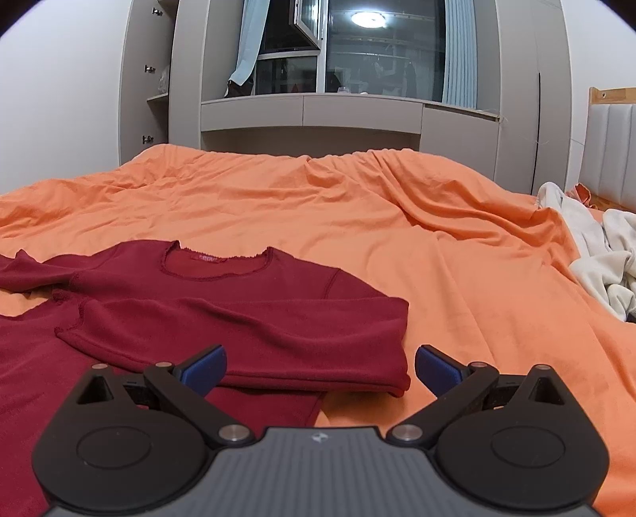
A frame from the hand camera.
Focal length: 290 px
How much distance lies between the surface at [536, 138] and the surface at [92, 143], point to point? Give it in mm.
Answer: ~2758 millimetres
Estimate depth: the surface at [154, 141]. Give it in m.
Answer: 1.833 metres or so.
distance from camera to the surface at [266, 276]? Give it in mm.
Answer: Approximately 356 millimetres.
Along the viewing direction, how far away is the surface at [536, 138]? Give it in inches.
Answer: Roughly 49.8 inches.
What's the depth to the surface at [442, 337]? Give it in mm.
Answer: It's 279 millimetres away.
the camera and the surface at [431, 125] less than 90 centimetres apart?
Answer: No.
